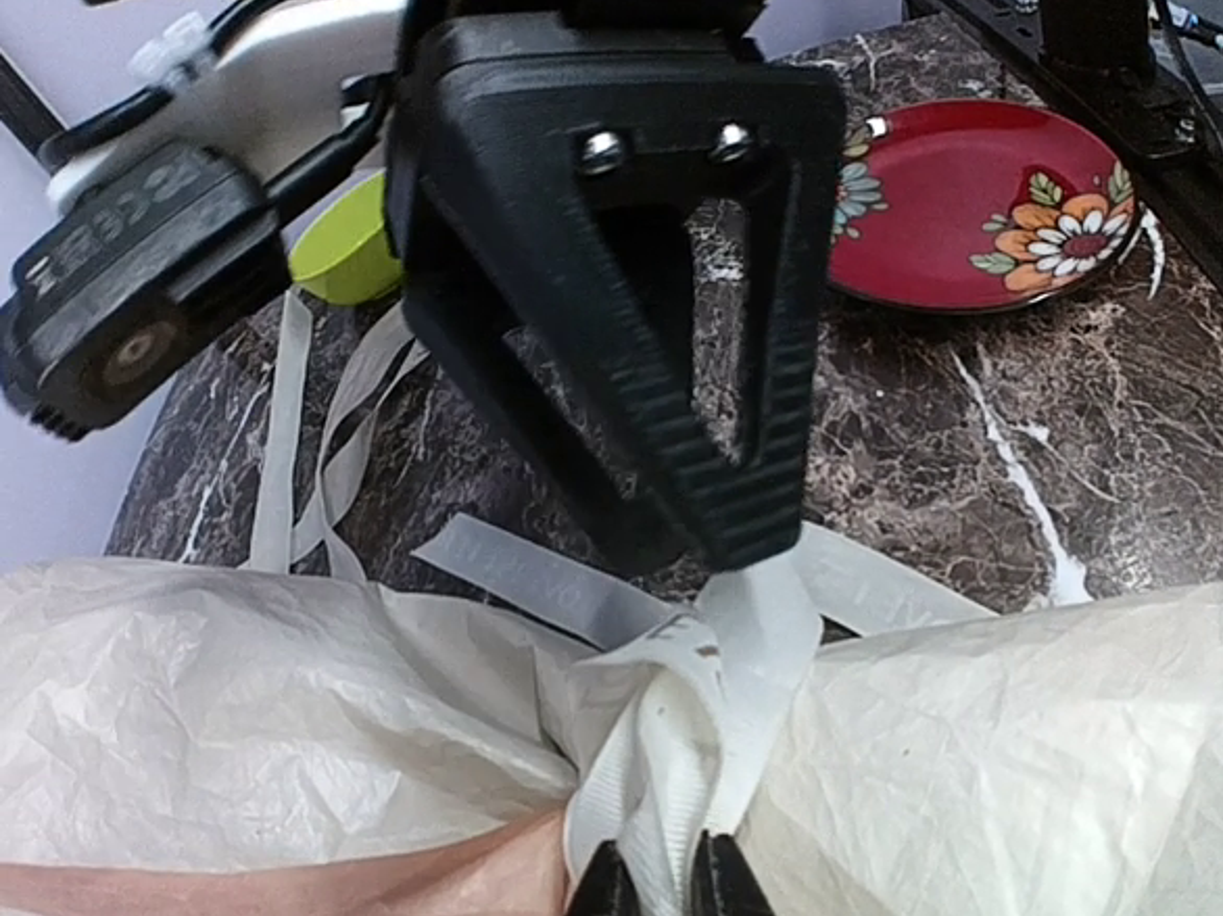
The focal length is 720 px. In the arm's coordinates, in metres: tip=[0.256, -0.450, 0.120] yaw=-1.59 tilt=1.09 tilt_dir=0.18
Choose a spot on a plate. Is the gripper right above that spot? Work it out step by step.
Plate: at (981, 205)
Going straight down, the gripper lands at: (807, 895)
Offset right in the picture ≈ 0.119 m
Offset up in the picture ≈ 0.251 m
Picture right, in the arm's axes = (cos(yaw), sin(yaw)) = (cos(-1.59), sin(-1.59)) = (-0.019, -1.000)
Picture up, in the arm's axes = (-sin(yaw), cos(yaw)) = (1.000, -0.019)
Move = offset right × picture right + offset up × picture up = 0.119 × (-0.019, -1.000) + 0.251 × (1.000, -0.019) = (0.249, -0.124) m
New position = tip + move = (0.256, -0.450) + (0.249, -0.124) = (0.505, -0.574) m
Length of the move = √(0.249² + (-0.124)²) = 0.278 m
Lined up (within 0.02 m)? 0.278 ≥ 0.02, so no
